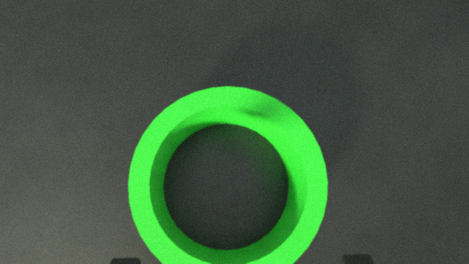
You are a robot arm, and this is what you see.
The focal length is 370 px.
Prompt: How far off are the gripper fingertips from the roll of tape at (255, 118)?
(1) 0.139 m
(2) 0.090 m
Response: 2

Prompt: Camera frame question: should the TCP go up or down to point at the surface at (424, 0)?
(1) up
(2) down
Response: 1

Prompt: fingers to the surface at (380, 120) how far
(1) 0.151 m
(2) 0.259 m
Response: 1

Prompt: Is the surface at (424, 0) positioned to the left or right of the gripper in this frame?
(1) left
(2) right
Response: 2

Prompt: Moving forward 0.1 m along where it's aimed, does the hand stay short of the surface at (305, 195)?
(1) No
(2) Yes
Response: 1

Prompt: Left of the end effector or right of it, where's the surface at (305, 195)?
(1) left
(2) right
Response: 2

